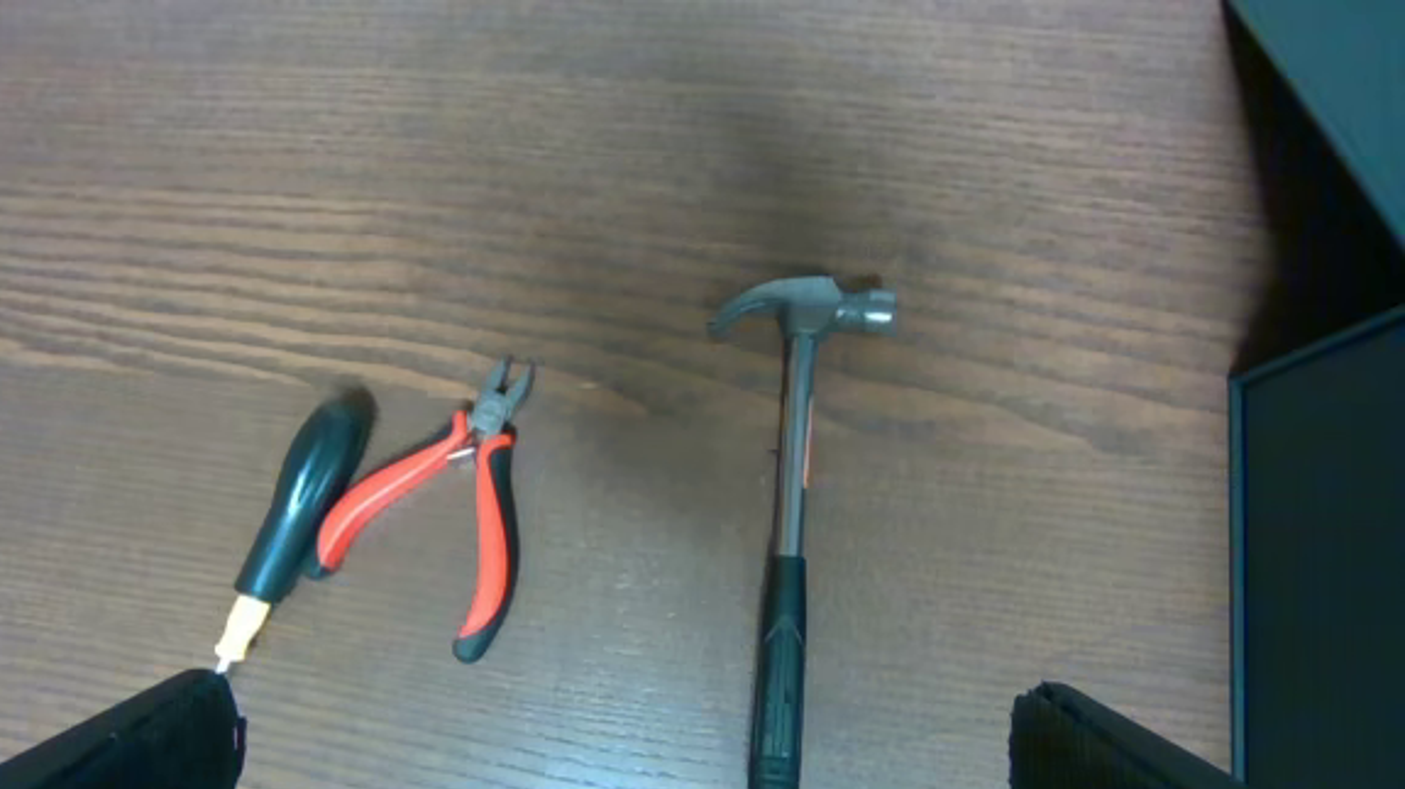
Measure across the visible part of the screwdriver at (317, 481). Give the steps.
Physical span ~ 9.1 cm
Edge pixels: (258, 630), (351, 397)
Apparent span = sqrt((351 - 258)**2 + (630 - 397)**2) = 251 px
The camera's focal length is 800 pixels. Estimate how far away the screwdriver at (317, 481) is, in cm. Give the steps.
Distance = focal length * physical span / apparent span = 800 * 9.1 / 251 = 29.0 cm
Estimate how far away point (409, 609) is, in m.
0.292
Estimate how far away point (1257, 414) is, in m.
0.269
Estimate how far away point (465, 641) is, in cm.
28.0
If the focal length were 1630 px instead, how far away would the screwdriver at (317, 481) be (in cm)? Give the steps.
Distance = focal length * physical span / apparent span = 1630 * 9.1 / 251 = 59.1 cm
